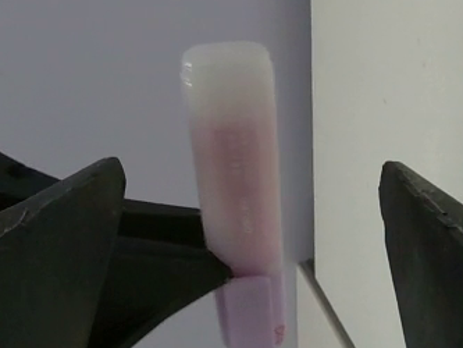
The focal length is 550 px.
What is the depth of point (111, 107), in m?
0.557
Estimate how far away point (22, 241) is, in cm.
9.1
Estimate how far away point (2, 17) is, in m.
0.494
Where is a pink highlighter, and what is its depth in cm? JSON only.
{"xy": [225, 75], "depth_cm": 13.2}
